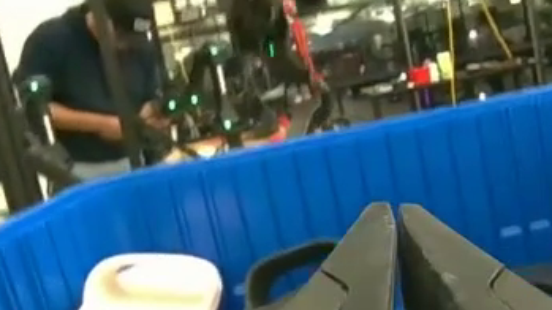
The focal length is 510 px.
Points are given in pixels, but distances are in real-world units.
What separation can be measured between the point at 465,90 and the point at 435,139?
4666 millimetres

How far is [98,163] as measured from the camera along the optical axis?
2.167m

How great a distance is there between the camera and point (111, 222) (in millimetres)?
540

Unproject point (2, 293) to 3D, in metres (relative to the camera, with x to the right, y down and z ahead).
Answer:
(-0.186, 0.095, 0.393)

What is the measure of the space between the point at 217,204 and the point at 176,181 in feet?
0.155

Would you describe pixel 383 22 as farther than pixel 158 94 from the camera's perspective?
Yes

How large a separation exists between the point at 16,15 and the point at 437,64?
10.827 feet

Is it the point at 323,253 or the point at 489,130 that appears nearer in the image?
the point at 323,253

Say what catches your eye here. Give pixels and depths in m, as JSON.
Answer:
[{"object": "bin", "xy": [394, 171], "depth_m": 0.518}]

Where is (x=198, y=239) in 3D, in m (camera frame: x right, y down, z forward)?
(-0.075, 0.084, 0.541)

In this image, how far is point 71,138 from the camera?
7.054 feet

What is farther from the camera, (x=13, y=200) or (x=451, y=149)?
(x=13, y=200)

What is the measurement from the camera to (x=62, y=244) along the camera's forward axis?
0.477 m

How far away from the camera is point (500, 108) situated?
1.652 ft

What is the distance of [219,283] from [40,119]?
171.9 centimetres

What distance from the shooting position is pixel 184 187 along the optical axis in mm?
539

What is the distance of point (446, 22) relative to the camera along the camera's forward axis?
15.813ft

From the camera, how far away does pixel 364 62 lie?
495.7 cm
